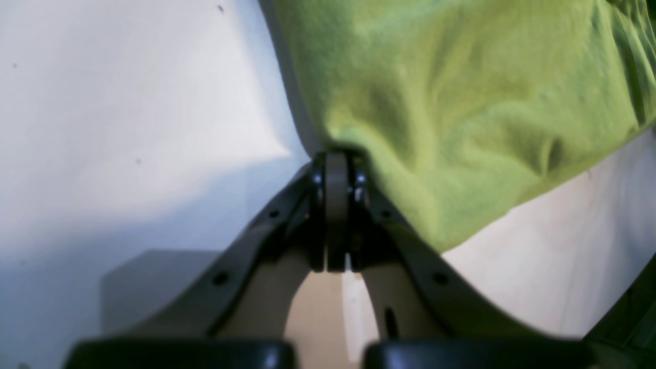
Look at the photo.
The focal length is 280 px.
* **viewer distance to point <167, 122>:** 11.1 cm.
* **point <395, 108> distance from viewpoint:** 12.2 cm.
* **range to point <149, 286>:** 10.8 cm.
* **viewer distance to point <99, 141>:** 10.3 cm.
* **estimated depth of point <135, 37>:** 10.5 cm.
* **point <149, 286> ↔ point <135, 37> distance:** 9.6 cm.
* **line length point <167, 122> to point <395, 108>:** 9.4 cm.
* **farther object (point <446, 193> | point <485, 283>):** Point <485, 283>.
